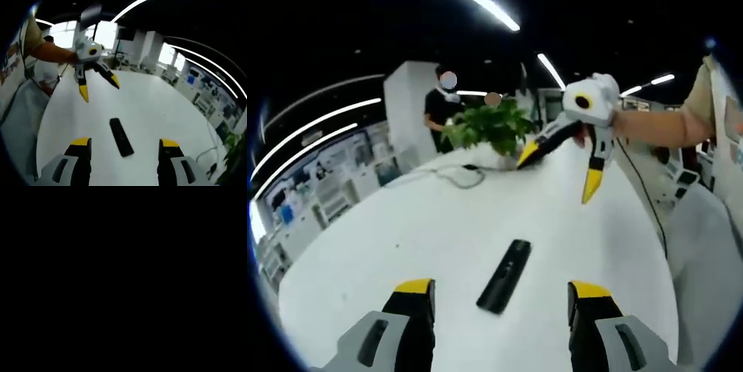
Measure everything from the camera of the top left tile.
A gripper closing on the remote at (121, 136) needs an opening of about 4.2 cm.
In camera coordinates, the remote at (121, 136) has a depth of 25.2 cm.
